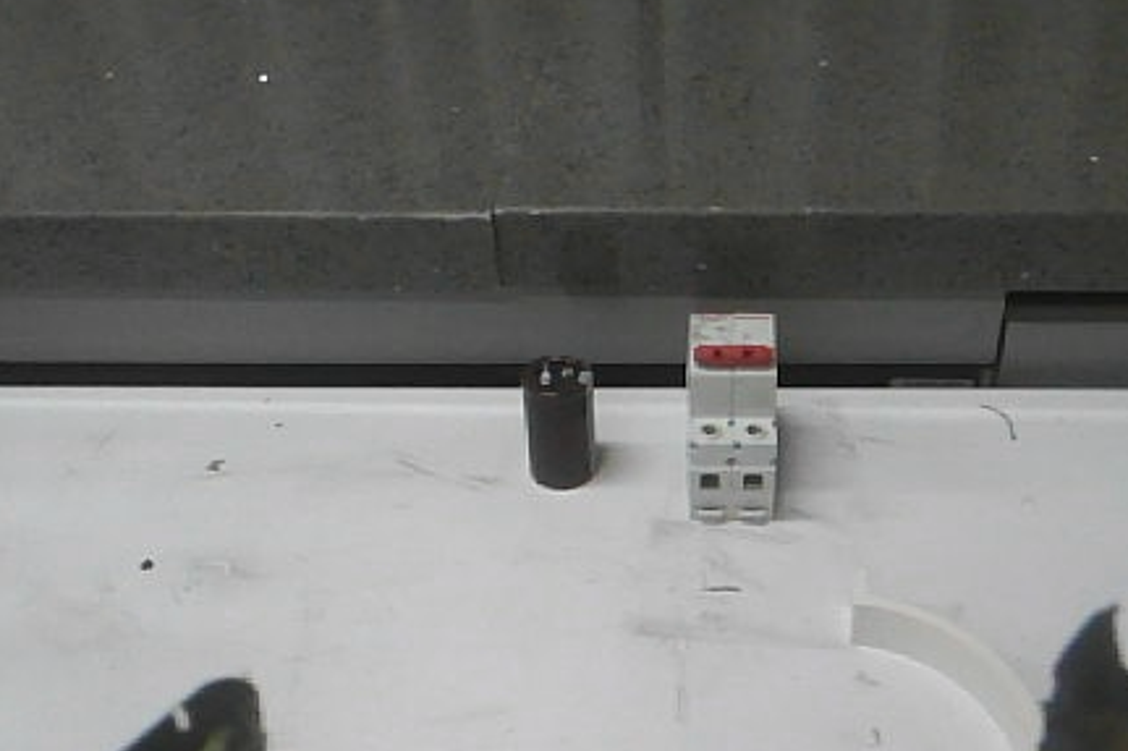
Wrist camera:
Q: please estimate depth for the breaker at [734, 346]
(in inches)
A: ~20.0 inches
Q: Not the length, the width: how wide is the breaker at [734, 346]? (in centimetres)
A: ~3.4 centimetres
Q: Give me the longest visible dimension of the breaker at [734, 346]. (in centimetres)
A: ~8.2 centimetres
